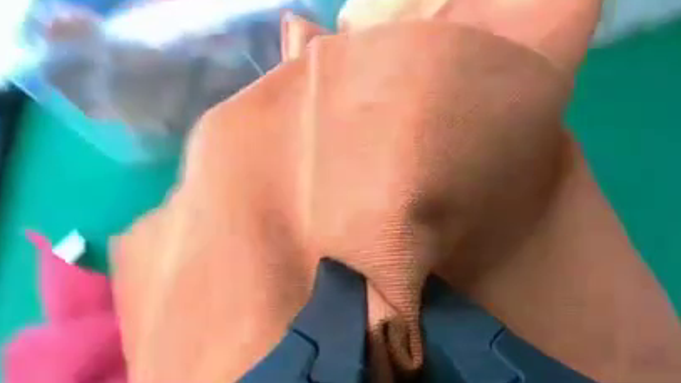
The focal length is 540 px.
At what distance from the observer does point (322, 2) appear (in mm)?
324

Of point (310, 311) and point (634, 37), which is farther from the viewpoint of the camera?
point (634, 37)

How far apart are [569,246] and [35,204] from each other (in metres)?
0.477

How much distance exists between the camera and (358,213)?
0.341ft

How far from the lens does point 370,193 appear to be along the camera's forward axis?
0.104 meters

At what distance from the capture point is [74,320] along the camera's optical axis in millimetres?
368

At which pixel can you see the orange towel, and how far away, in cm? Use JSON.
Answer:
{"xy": [397, 291], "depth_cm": 8.8}

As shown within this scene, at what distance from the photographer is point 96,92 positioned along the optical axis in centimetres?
36.4

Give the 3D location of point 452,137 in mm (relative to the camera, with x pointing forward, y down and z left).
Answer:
(106, -10, -22)

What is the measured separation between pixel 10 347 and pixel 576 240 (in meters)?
0.388

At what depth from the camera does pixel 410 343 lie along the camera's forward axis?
3.21 inches

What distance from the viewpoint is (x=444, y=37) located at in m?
0.116

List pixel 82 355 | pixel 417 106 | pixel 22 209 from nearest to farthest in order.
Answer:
pixel 417 106
pixel 82 355
pixel 22 209

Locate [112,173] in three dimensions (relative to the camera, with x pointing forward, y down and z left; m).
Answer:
(0.469, -0.016, 0.200)

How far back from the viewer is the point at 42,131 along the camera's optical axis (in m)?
0.532

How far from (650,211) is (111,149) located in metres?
0.389

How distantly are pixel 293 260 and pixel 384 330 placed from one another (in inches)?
1.60

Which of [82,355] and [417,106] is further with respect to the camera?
[82,355]
